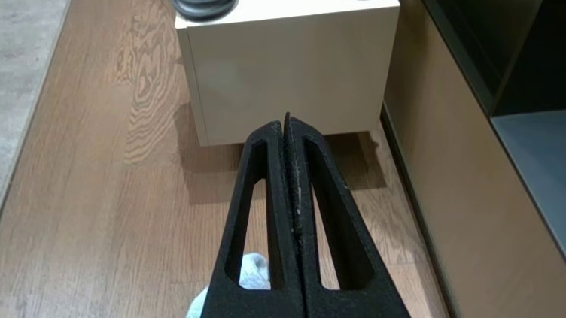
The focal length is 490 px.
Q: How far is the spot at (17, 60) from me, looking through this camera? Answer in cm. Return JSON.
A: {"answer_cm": 137}
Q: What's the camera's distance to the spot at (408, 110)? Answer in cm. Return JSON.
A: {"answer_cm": 100}
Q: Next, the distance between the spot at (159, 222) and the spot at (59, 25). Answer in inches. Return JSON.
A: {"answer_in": 34}
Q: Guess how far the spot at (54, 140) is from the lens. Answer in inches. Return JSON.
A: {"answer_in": 46}
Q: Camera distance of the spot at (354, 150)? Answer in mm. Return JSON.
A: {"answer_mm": 1133}
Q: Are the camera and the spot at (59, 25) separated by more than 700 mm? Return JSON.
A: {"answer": true}
